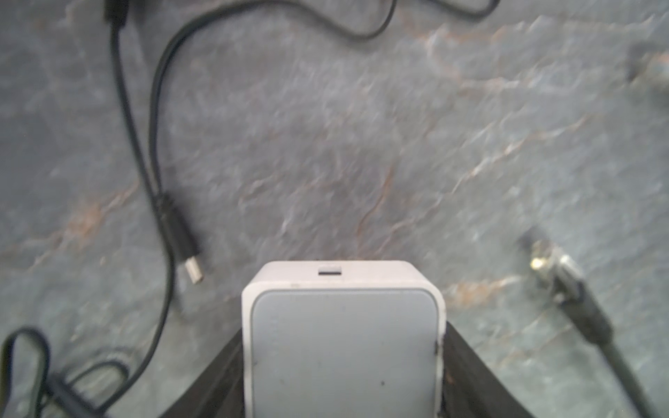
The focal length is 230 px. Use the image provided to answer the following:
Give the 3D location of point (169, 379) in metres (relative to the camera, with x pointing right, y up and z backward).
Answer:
(-0.073, -0.070, -0.101)

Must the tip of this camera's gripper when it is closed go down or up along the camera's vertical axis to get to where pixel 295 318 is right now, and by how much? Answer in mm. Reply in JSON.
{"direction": "up", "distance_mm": 17}

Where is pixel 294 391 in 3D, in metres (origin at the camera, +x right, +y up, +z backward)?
(-0.014, -0.056, -0.076)

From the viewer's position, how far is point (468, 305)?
10.5 cm

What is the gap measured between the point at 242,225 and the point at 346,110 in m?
0.06

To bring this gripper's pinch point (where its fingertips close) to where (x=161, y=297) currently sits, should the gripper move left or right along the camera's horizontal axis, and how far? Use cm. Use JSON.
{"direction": "left", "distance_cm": 7.3}

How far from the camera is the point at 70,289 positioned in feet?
0.32

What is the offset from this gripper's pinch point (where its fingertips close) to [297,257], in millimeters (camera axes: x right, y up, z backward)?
(-17, 30, -5)

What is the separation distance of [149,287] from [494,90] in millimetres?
163

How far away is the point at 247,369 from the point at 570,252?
0.458ft

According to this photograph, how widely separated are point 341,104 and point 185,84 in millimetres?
62

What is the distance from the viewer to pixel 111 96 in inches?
3.63

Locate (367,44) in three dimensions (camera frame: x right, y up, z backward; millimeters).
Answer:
(11, 60, -94)

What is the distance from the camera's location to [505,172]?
0.331ft

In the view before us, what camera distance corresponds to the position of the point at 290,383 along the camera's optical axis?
76 millimetres

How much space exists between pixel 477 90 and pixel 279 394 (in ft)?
0.42

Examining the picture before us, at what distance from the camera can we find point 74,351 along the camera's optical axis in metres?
0.10

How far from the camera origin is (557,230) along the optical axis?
0.10 m

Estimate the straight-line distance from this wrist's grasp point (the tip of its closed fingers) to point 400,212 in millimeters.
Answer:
55

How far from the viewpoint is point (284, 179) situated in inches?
3.80

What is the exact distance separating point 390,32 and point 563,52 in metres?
0.07

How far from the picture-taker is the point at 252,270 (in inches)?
3.88
